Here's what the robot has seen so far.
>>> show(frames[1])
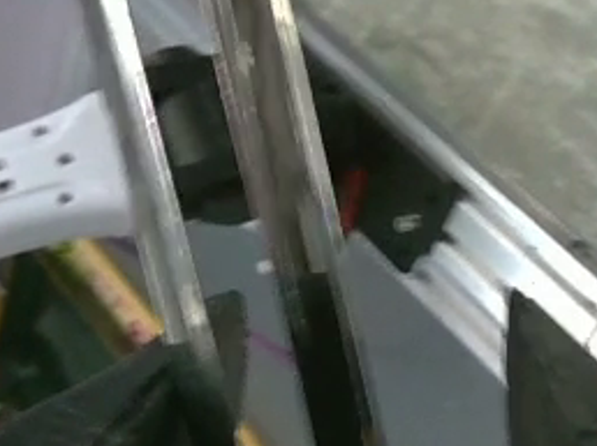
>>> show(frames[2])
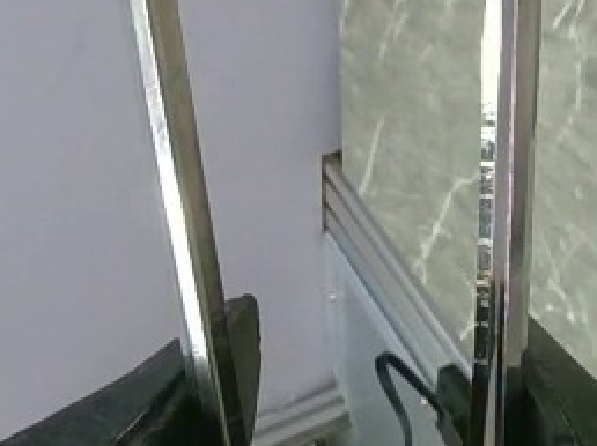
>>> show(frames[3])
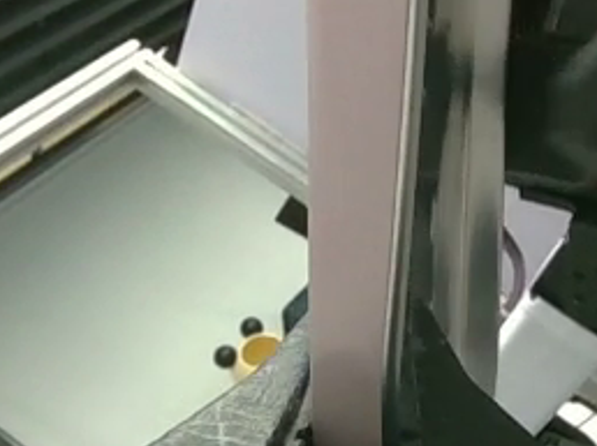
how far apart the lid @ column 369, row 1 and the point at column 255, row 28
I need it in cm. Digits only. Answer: 86.1
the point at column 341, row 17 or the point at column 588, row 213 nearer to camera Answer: point at column 341, row 17
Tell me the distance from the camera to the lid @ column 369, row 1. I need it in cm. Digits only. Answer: 9.2
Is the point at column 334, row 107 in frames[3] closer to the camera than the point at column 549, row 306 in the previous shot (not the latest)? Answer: yes
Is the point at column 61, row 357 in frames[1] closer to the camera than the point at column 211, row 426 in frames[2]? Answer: no
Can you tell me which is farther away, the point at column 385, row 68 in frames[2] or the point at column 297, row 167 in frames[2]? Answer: point at column 297, row 167 in frames[2]
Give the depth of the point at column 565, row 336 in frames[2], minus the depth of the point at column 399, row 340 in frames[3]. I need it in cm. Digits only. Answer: 32.9
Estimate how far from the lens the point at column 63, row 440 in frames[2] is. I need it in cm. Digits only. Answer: 9.1
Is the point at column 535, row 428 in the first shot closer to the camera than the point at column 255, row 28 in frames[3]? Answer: yes
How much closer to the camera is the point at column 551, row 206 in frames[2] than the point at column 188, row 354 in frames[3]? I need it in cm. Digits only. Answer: 340.1
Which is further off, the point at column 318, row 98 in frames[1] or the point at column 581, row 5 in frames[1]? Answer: point at column 318, row 98 in frames[1]
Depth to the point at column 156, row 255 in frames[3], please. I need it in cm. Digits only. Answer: 400.4
